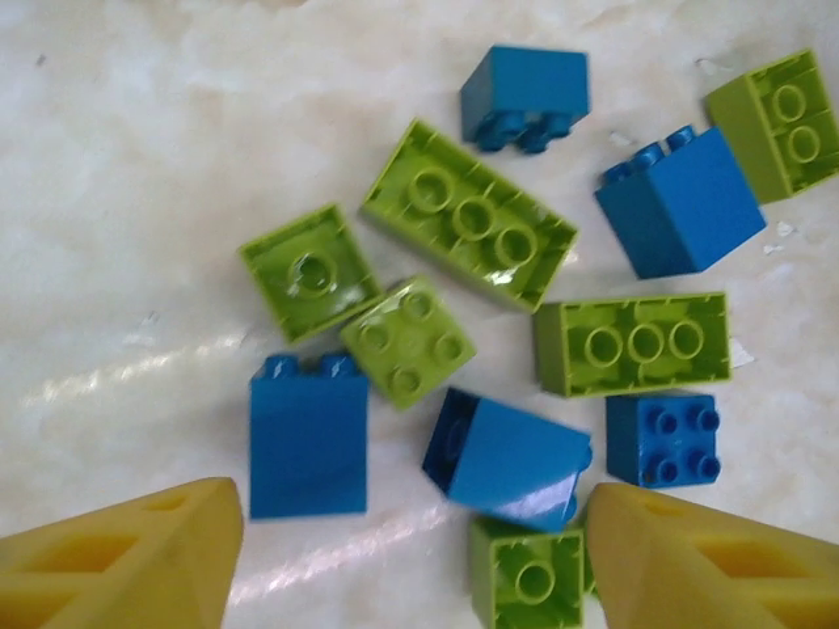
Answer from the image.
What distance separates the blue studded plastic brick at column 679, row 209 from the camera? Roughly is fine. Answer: 0.16 metres
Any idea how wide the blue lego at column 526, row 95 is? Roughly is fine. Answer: 0.04 metres
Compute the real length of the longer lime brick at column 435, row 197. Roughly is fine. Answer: 0.06 metres
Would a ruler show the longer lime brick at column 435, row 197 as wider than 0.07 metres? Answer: No
